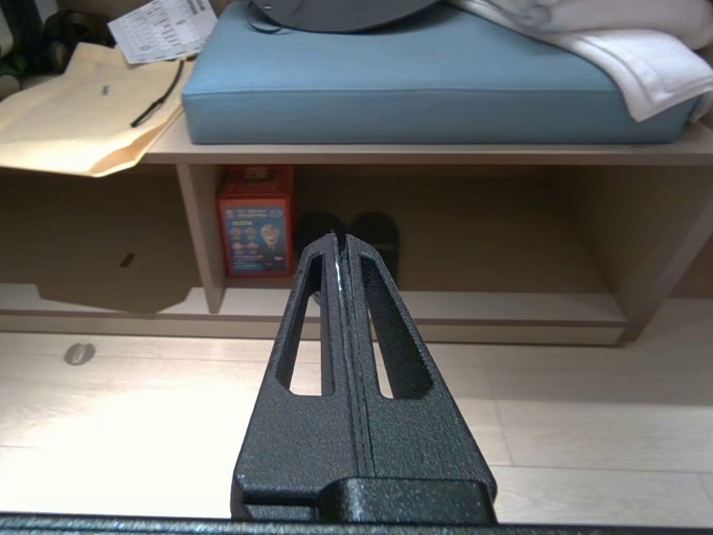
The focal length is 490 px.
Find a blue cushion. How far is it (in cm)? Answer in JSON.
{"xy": [439, 79], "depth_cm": 66.8}
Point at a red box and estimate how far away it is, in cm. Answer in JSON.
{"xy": [254, 198], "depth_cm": 89.9}
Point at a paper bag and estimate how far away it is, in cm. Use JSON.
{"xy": [56, 128], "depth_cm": 74.7}
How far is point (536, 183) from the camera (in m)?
1.218
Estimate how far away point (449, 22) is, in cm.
79.1
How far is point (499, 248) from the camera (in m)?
1.059
